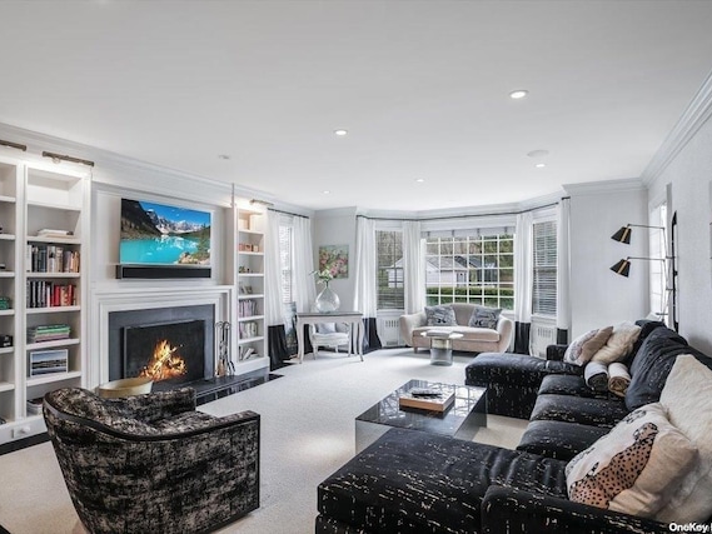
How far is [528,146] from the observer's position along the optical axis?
4002 mm

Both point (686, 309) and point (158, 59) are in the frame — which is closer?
point (158, 59)

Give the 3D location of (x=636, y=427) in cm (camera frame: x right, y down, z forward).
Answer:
(106, 61, 166)

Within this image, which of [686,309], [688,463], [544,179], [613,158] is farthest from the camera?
[544,179]

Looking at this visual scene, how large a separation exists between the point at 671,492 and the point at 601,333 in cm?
274

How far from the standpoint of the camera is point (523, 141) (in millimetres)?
3844

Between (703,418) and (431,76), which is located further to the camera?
(431,76)

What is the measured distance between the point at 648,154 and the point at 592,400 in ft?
8.75

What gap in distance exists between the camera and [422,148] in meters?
4.01

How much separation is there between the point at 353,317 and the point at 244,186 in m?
2.64

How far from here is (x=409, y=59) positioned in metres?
2.36

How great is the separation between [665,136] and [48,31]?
4.49 m

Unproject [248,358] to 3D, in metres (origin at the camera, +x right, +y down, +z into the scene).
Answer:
(-1.51, 1.28, 5.90)

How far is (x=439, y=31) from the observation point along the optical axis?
209cm

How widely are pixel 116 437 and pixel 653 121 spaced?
4149 millimetres

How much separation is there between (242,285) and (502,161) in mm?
3769

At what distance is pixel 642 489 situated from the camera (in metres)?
1.44

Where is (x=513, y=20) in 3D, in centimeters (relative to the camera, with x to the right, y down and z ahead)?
(73, -114, 201)

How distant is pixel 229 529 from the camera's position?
224cm

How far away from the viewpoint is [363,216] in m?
7.63

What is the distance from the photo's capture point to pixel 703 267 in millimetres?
3158

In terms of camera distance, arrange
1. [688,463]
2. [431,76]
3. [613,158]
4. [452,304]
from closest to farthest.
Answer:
[688,463] → [431,76] → [613,158] → [452,304]

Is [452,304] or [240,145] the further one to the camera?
[452,304]
